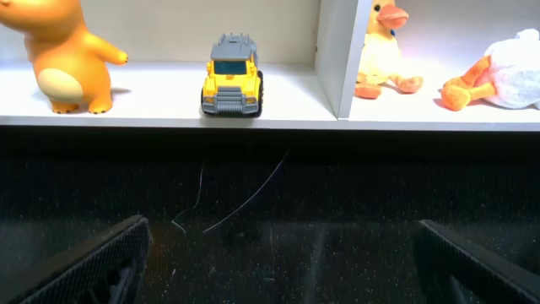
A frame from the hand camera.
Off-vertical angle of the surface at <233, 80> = 67 deg
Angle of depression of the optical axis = 36 deg
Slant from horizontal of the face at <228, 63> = 84 deg
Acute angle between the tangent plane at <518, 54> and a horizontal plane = 30 deg
